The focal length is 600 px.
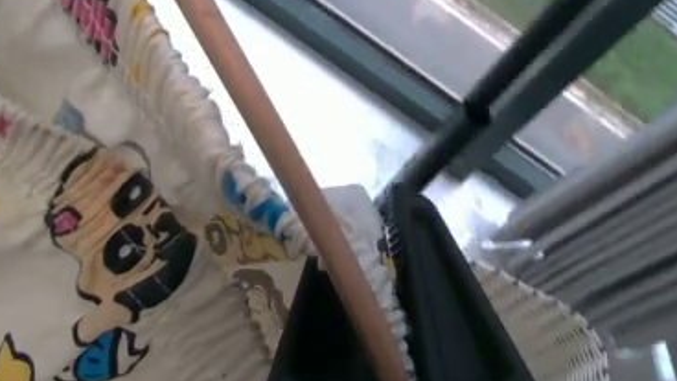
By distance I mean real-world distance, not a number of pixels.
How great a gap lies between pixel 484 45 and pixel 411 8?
0.163 meters

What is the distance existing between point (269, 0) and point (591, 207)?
0.790 m

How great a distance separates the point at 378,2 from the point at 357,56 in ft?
0.368

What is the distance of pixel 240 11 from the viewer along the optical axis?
1.250 m

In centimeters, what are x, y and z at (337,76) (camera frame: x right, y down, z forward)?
(-0.3, -23.9, 126.2)

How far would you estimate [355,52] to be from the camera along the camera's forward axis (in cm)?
125.4

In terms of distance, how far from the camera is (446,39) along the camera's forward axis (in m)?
1.222

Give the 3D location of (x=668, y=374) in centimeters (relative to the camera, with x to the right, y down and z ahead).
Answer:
(83.0, 46.3, 148.1)

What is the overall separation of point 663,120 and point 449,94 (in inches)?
16.43

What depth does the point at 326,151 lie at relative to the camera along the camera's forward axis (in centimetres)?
117.2

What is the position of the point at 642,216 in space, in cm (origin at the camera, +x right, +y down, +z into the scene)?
(59.7, 5.1, 117.5)

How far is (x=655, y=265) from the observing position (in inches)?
49.15

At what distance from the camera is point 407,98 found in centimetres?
125.7

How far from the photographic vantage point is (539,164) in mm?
1379

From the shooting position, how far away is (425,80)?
50.91 inches

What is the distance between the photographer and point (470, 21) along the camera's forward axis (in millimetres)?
1174
